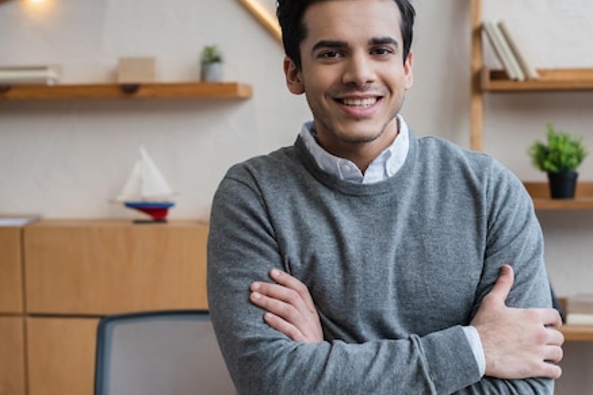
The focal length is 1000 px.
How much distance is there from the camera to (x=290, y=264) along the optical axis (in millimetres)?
1628

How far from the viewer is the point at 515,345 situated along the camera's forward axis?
5.13 feet

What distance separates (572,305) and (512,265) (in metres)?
1.87

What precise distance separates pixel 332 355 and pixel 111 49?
255cm

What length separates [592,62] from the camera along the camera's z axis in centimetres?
355

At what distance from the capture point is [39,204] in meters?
3.89

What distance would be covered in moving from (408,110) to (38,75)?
4.49 ft

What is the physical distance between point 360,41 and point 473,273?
0.42 meters

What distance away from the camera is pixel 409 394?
4.86ft

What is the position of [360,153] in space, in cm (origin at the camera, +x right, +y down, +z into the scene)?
(11, -7, 169)

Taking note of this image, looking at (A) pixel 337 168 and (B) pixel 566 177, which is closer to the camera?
(A) pixel 337 168

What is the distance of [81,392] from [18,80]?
117 centimetres

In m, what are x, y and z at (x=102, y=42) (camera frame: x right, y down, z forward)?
(-0.74, -0.59, 3.82)

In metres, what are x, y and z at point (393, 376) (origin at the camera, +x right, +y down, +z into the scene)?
(0.14, 0.27, 1.49)

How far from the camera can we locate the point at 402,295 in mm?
1620

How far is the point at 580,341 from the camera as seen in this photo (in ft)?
11.9

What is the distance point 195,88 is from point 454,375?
229 cm

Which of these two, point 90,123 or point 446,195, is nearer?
point 446,195

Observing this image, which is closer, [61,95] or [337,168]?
[337,168]

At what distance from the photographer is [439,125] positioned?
3.63m

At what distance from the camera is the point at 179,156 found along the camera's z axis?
3.79 metres
